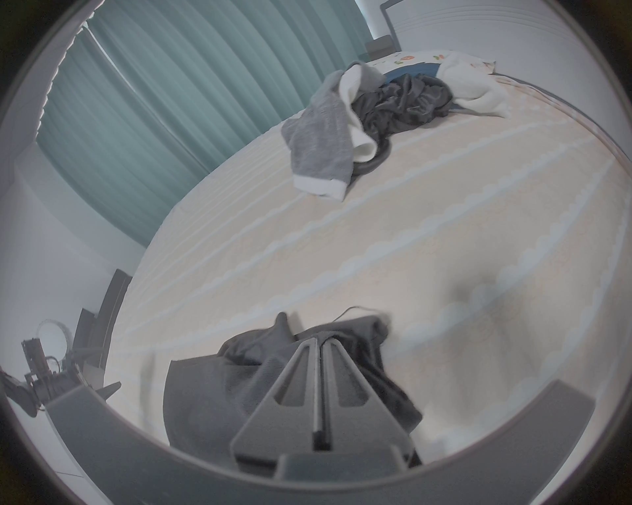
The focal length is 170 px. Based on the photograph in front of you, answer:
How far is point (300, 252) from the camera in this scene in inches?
7.63

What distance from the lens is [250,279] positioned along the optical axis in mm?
207

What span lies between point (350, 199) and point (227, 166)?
849mm

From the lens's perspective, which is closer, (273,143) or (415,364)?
(415,364)

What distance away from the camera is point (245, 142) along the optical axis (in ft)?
3.973

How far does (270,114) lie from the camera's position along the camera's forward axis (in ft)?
3.520

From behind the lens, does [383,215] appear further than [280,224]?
No

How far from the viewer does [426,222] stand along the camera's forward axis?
0.142 meters

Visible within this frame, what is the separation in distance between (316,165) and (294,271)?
15.0cm

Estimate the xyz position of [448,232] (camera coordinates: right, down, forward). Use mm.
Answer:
(117, -18, 127)

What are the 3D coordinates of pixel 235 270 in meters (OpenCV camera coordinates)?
(-0.116, 0.025, 0.233)

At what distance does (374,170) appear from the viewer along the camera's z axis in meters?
0.215

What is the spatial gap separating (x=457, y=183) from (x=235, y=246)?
32.1cm

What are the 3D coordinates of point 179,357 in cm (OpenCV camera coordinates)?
(-21.0, 16.2, 19.3)

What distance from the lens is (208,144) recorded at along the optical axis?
114.3cm

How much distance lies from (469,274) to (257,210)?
31.5 centimetres

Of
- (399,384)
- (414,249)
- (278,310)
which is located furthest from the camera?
(278,310)

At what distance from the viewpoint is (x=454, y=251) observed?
11.7 centimetres

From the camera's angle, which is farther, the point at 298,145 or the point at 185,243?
the point at 185,243

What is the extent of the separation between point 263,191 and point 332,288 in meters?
0.272

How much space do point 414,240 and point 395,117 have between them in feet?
0.783

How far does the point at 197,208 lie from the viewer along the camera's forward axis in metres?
0.589

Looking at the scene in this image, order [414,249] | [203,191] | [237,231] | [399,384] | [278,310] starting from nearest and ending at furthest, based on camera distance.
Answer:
[399,384], [414,249], [278,310], [237,231], [203,191]
